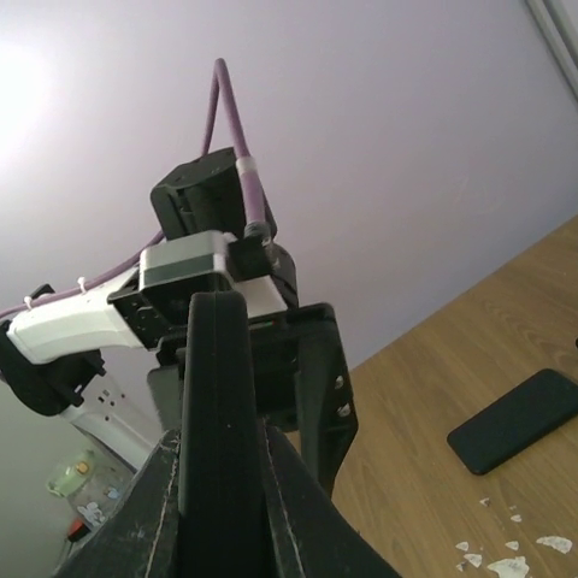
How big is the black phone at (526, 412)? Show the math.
Real span: about 14.9 cm
Opposite edges: (458, 457), (574, 382)
Span in pixels = sqrt((574 - 458)^2 + (457 - 382)^2) = 138 px
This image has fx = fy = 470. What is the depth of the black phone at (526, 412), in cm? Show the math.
Distance from the camera = focal length * real span / span in pixels = 470 * 14.9 / 138 = 50.7 cm
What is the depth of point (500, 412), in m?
0.55
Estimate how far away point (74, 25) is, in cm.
70.0
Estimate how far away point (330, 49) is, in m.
0.71
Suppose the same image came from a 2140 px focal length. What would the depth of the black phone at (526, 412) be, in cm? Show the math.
Distance from the camera = focal length * real span / span in pixels = 2140 * 14.9 / 138 = 231.1 cm
